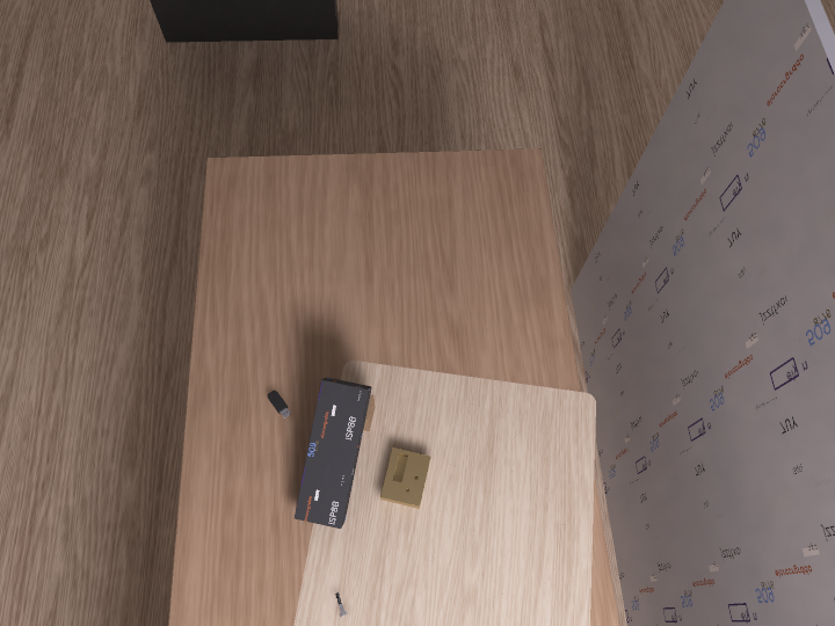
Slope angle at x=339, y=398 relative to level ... 25 degrees
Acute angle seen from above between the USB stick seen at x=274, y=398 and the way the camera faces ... 42 degrees
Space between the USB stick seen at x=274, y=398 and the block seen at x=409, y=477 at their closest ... 17.1 centimetres
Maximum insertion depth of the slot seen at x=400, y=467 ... 1.3 centimetres
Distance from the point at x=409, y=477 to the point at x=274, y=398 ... 25.0 centimetres
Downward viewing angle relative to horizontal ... 65 degrees
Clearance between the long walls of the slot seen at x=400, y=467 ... 1.4 centimetres
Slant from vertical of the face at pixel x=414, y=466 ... 90 degrees
